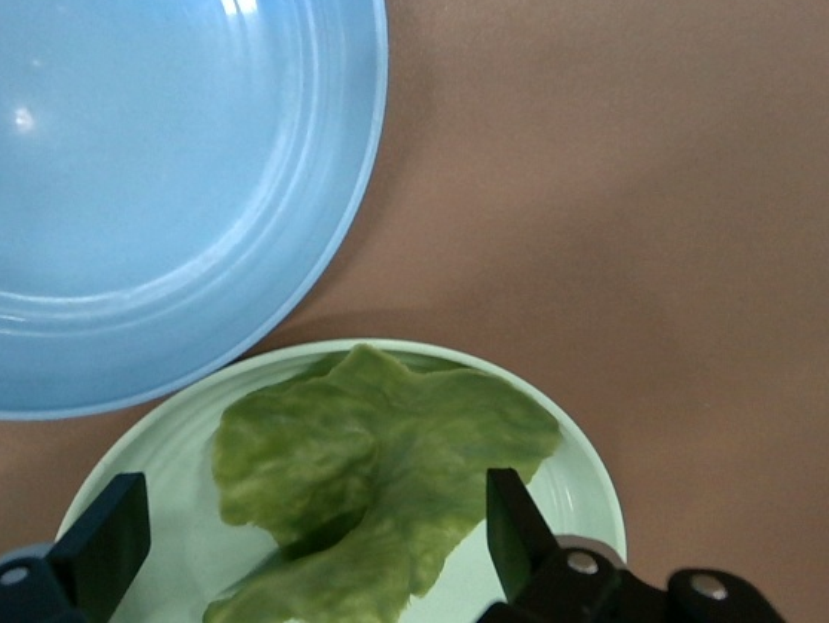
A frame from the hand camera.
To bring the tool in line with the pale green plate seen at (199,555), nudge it left.
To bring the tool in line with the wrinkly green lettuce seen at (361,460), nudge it right.
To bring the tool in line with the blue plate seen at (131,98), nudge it left.
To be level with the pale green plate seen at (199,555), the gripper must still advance 3.6 cm.
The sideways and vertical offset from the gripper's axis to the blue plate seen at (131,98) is 5.6 cm to the left and 10.9 cm up.
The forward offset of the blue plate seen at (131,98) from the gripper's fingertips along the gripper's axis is 1.9 cm.
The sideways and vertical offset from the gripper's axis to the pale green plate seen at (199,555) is 4.5 cm to the left and 4.8 cm down.
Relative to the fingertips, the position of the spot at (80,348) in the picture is higher.
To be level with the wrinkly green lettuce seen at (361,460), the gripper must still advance 3.5 cm.
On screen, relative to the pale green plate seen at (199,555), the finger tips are higher.
